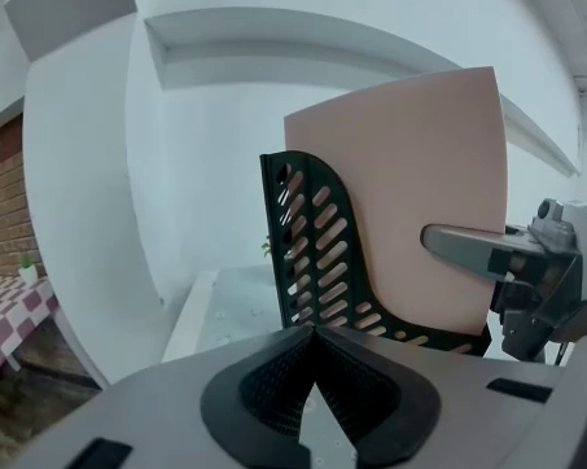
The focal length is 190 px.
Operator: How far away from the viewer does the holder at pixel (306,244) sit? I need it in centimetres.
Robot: 23.2
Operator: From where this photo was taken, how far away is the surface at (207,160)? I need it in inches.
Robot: 21.7
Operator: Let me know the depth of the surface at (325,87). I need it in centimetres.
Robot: 54.1
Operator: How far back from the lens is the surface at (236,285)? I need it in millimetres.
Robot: 520
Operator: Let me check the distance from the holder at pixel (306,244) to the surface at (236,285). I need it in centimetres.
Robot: 35.9
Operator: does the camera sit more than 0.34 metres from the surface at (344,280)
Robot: Nope.
